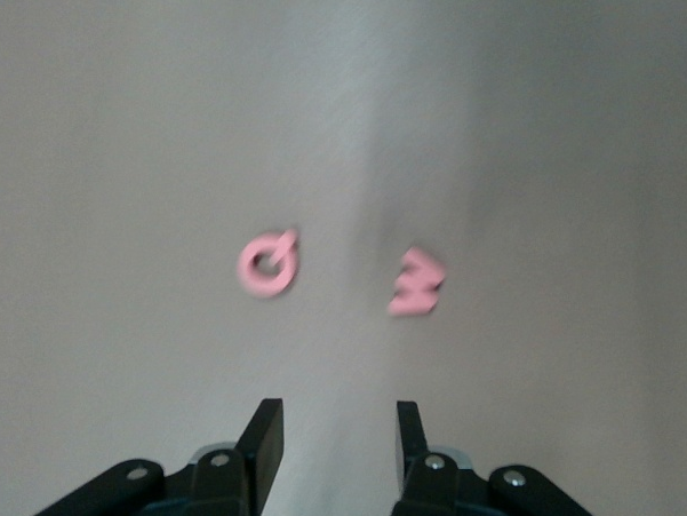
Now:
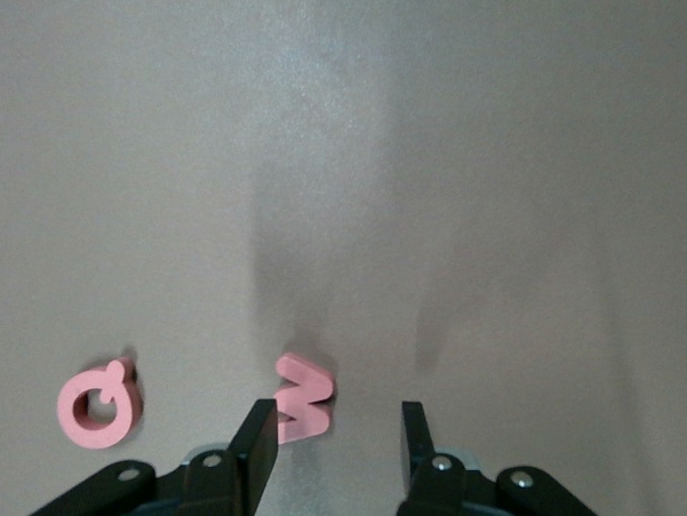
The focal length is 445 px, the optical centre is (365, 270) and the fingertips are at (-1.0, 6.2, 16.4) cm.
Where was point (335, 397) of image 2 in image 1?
[442, 286]
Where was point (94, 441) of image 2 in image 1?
[262, 289]
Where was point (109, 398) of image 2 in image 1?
[278, 259]
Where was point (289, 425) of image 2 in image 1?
[407, 300]
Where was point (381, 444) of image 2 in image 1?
[470, 329]
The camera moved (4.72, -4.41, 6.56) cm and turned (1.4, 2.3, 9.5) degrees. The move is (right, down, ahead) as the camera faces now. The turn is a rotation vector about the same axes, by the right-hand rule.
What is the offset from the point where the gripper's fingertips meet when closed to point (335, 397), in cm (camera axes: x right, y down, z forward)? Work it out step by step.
Match in image 1: (442, 286)
Lens distortion: small
Without the rotation = (442, 286) rotated by (-1.4, -2.3, -9.5) degrees = (426, 285)
Shift in y = 285 - 397 = -112 px
Pixels from centre = 285 - 270 = 15 px
Depth = (focal length * move down - pixels from centre * move ahead) / shift = (445 * (-4.41) - 15 * 6.56) / (-112) = (-1962.45 - 98.4) / (-112) = -2060.85 / (-112) = 18.4 cm
Right of the camera = (x - centre x) * depth / focal length = (335 - 365) * 18.4 / 445 = -1.2 cm
Down from the camera = (y - centre y) * depth / focal length = (397 - 270) * 18.4 / 445 = 5.3 cm
Offset = (right, down, depth) - fingertips = (-1.2, 5.3, 18.4) - (-1.0, 6.2, 16.4) = (-0.2, -0.9, 2.0) cm
Is that point where the fingertips would close? no
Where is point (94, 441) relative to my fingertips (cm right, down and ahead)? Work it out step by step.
Match in image 1: (262, 289)
Lens distortion: small
Without the rotation = (262, 289) rotated by (-1.4, -2.3, -9.5) degrees = (248, 319)
Shift in x = 248 - 94 = 154 px
Pixels from centre = 248 - 365 = -117 px
Depth = (focal length * move right - pixels from centre * move ahead) / shift = (445 * 4.72 - (-117) * 6.56) / 154 = (2100.4 - (-767.52)) / 154 = 2867.92 / 154 = 18.6 cm
Right of the camera ≈ -11.5 cm
Down from the camera ≈ 7.2 cm
Offset = (right, down, depth) - fingertips = (-11.5, 7.2, 18.6) - (-1.0, 6.2, 16.4) = (-10.5, 1.0, 2.2) cm
Is that point where the fingertips would close? no
